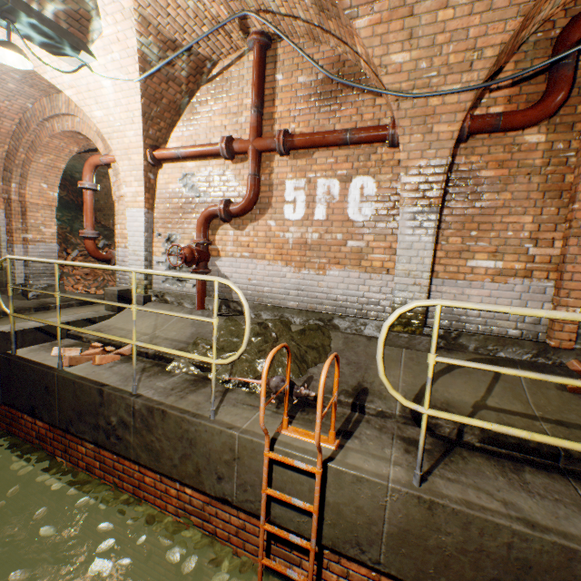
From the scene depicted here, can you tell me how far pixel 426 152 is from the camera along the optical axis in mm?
3559

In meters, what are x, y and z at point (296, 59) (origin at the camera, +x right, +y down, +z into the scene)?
(0.09, -3.45, 4.34)

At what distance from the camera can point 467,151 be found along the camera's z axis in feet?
11.9

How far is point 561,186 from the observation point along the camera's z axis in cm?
331

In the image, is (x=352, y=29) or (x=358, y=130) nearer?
(x=352, y=29)

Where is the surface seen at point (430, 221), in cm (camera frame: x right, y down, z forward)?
(177, -88, 366)

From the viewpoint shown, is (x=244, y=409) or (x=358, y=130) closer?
(x=244, y=409)

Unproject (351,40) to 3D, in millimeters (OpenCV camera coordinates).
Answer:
(746, -3044, 3535)

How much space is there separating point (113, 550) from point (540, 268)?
19.9 feet

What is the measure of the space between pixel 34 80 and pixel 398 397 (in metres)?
8.75

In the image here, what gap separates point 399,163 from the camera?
3.93 meters

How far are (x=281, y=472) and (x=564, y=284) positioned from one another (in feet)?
11.8

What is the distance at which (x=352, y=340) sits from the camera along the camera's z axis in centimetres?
409

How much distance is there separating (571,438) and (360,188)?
11.5ft

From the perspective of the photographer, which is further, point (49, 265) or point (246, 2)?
point (49, 265)

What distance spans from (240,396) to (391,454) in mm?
1589

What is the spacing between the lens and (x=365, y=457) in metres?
2.29

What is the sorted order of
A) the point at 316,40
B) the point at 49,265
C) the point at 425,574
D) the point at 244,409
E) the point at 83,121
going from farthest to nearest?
the point at 49,265 > the point at 83,121 > the point at 316,40 > the point at 244,409 > the point at 425,574

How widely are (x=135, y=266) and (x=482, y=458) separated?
6003mm

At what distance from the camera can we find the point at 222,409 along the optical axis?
2.86 meters

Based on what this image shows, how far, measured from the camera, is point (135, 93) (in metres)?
4.63

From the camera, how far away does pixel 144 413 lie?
115 inches

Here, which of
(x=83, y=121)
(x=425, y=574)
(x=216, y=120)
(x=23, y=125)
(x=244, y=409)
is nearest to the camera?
(x=425, y=574)
